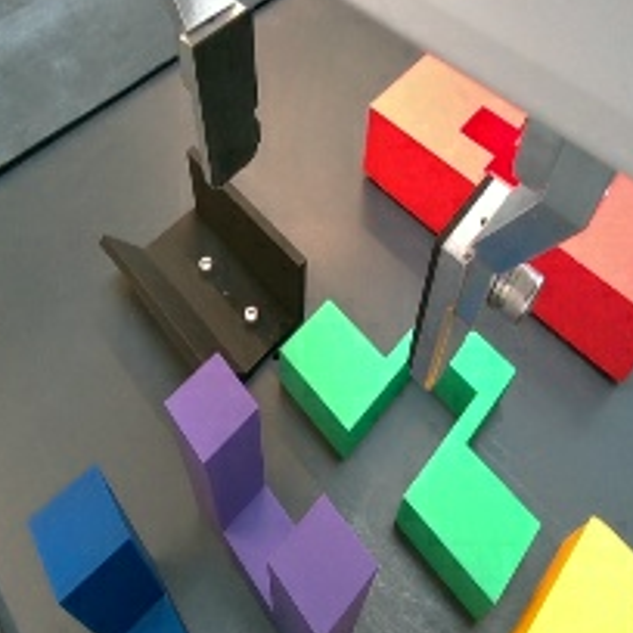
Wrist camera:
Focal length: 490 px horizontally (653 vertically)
Q1. What's the depth of the green block at (349, 380) in this frame, in cm? A rough figure will do.
A1. Close to 30 centimeters.

Q2. How far away does point (485, 243) sit from the point where this was shot, in cm? A rough figure will do.
A2. Its depth is about 10 centimeters.

Q3. Let me know the depth of point (367, 274). Answer in cm. A rough figure will do.
A3. About 38 centimeters.

Q4. Given point (566, 398) and point (308, 10), return the one closer to the camera.
A4. Point (566, 398) is nearer.

